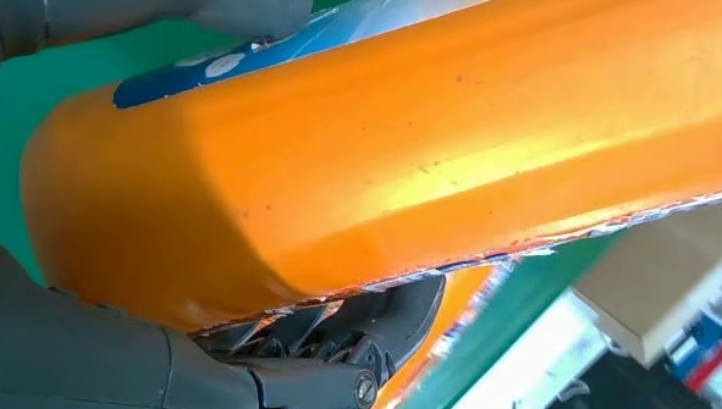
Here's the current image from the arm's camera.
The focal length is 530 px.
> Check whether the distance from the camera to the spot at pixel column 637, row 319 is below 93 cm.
Yep.
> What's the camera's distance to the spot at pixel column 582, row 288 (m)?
About 0.712 m.
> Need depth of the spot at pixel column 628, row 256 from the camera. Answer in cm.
About 70.4 cm.
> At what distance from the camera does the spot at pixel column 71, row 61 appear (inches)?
About 8.4 in.
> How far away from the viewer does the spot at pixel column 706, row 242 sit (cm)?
About 67.6 cm.
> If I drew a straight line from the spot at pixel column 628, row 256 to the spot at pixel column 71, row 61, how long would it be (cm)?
About 69.0 cm.
